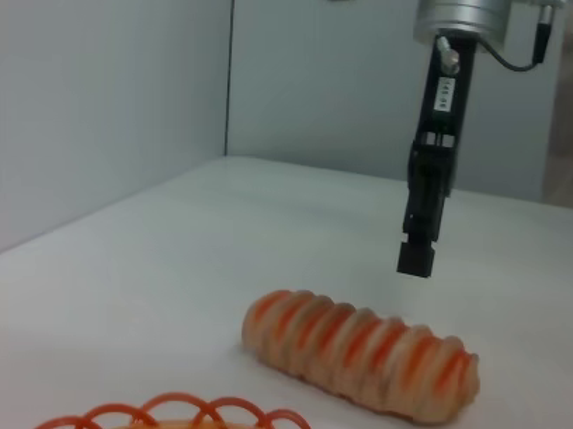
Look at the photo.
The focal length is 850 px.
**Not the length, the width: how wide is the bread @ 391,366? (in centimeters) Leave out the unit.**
5.0

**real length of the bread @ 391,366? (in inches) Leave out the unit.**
5.2

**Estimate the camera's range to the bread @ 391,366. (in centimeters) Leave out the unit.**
44.5

